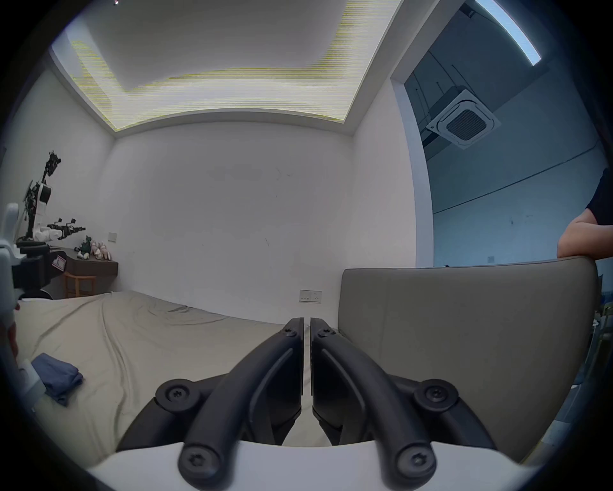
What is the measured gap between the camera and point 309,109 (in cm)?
149.8

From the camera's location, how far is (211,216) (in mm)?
1416

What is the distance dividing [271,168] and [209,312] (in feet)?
4.474

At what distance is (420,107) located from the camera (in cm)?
281.7

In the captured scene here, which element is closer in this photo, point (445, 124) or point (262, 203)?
point (262, 203)

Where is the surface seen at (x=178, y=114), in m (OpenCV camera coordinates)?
(-1.408, -1.442, 1.320)

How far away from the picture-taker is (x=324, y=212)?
154.2cm

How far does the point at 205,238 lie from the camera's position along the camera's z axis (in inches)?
54.66

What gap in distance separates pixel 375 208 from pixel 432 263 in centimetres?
55.3

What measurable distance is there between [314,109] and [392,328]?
1.925m

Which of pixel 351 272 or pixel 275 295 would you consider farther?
pixel 275 295

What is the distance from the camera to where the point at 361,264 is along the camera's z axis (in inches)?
49.46

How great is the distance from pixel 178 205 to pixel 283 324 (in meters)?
1.424

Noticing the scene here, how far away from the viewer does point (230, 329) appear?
107.9 centimetres

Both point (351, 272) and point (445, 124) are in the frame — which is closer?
point (351, 272)

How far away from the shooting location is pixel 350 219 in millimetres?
1563

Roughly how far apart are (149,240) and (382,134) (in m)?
2.158

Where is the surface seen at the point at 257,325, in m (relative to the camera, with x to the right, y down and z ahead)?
(-0.369, 0.600, 1.256)

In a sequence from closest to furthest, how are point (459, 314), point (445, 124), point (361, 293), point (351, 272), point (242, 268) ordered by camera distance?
point (459, 314) < point (361, 293) < point (351, 272) < point (242, 268) < point (445, 124)

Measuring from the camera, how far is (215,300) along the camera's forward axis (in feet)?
4.406

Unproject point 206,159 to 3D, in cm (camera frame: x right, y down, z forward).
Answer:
(-97.1, -84.0, 146.4)

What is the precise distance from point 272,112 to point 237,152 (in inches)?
21.21

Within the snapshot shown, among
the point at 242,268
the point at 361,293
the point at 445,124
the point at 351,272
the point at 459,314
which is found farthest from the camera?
the point at 445,124
